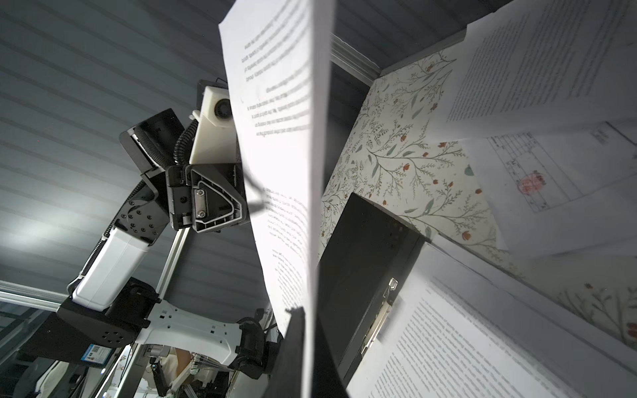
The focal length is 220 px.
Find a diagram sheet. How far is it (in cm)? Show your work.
Location: (558, 183)
Opposite edges: (547, 134), (562, 252)
Span in the image = sqrt((562 - 547)^2 + (252 - 134)^2) = 119 px
Actual span ≈ 11.6 cm
Distance from the camera = focal length * actual span / span in the image = 220 * 11.6 / 119 = 21.4 cm
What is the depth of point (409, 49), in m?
0.573
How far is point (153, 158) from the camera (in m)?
0.273
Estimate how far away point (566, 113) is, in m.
0.227
